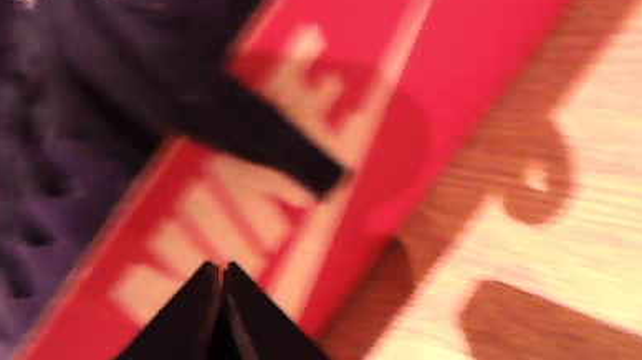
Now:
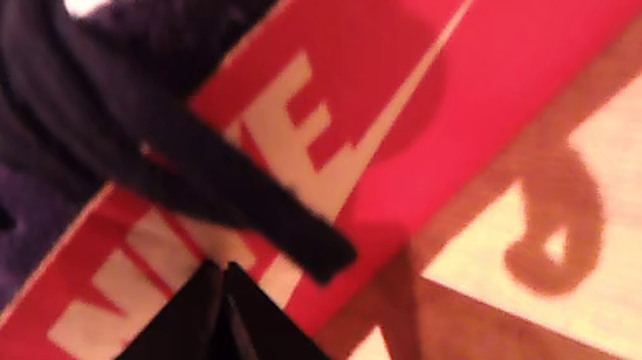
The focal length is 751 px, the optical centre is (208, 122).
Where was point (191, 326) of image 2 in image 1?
on the gripper
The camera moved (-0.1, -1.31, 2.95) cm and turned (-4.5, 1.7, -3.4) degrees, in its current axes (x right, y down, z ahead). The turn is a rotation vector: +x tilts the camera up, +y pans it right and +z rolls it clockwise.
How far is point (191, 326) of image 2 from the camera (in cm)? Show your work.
Match in image 1: it moves with the camera, so can't triangulate
Depth by eye ≈ 10.4 cm
